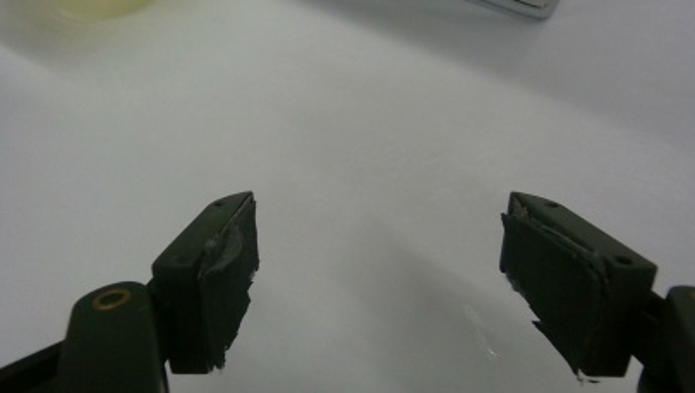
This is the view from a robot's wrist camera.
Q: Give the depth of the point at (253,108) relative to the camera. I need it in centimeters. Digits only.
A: 17.6
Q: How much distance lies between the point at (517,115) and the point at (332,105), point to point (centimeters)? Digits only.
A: 8.4
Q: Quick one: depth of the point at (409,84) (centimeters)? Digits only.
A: 17.6
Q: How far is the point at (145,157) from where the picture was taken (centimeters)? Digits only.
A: 16.8
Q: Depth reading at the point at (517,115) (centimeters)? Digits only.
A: 16.6
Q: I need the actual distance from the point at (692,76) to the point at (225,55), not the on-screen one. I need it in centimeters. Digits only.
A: 22.2
